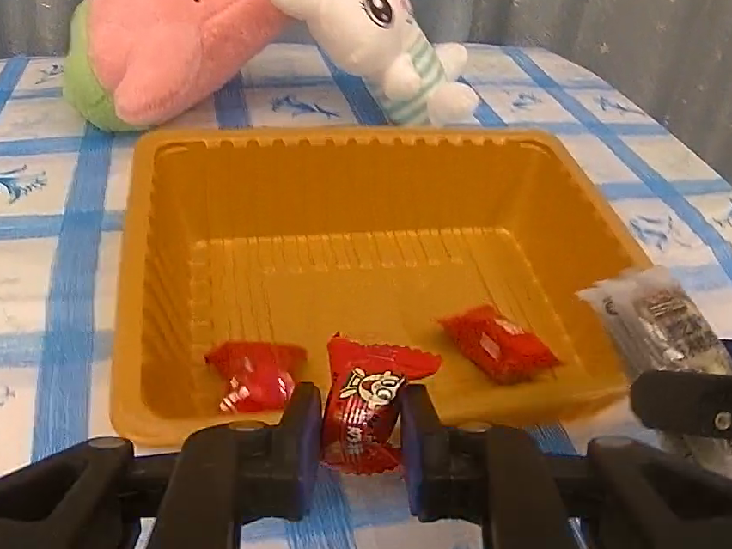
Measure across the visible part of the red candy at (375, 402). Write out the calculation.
Real span ≈ 3.2 cm
Edges: (363, 474), (386, 345)
Apparent span = √((386 − 363)² + (474 − 345)²) = 131 px
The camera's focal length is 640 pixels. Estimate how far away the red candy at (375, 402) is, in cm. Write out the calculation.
Depth = focal length × real span ÷ apparent span = 640 × 3.2 ÷ 131 = 15.6 cm
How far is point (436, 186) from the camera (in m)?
0.412
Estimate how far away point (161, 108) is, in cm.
42.4
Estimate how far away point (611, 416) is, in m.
0.322
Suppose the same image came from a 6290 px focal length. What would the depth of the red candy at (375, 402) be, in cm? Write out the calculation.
Depth = focal length × real span ÷ apparent span = 6290 × 3.2 ÷ 131 = 153.6 cm
